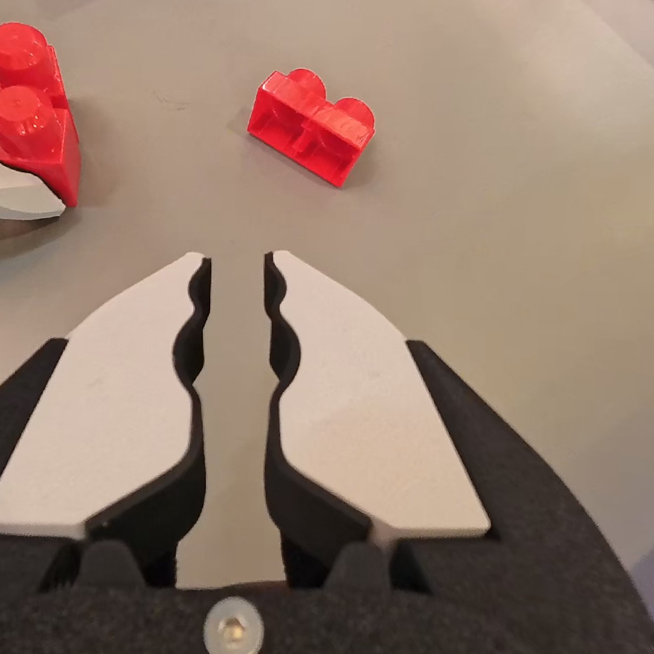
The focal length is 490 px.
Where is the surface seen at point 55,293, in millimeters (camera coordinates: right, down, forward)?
(-135, -17, 216)

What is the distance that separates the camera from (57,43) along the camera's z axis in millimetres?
251

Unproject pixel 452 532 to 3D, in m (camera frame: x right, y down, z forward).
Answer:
(0.015, 0.026, 0.068)

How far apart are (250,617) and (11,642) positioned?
24mm

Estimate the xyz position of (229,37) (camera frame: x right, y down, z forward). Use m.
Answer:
(-0.064, -0.185, 0.289)

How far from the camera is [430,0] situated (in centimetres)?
34.5

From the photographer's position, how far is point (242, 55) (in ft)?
0.94

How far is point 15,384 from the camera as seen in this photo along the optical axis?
7.6cm

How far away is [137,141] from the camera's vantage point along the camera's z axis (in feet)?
0.82

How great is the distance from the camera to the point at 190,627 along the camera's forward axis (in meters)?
0.05

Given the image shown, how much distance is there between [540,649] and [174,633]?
3.8 centimetres

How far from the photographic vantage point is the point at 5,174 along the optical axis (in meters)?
0.18

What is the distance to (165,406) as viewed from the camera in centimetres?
7.7

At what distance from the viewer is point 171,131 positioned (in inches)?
10.19
